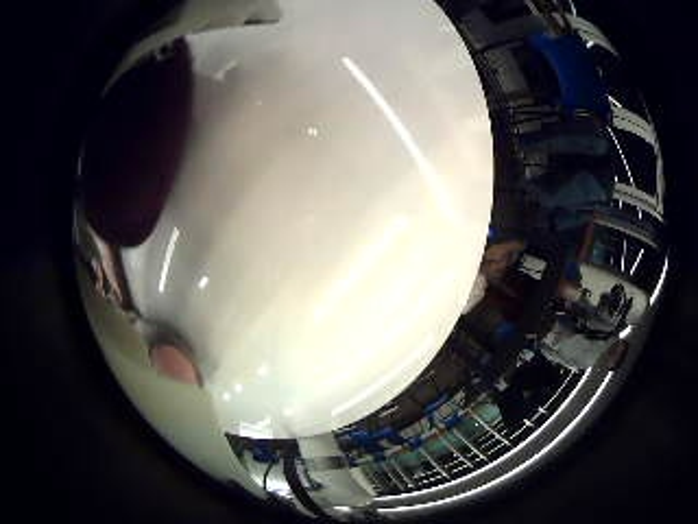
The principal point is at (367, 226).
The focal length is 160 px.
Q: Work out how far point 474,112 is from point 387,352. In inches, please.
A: 9.8 inches
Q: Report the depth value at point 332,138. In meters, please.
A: 0.083 meters
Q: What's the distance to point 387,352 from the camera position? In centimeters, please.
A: 14.0 centimeters
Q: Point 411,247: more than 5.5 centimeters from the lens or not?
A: yes
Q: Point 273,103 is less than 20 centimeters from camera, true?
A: yes
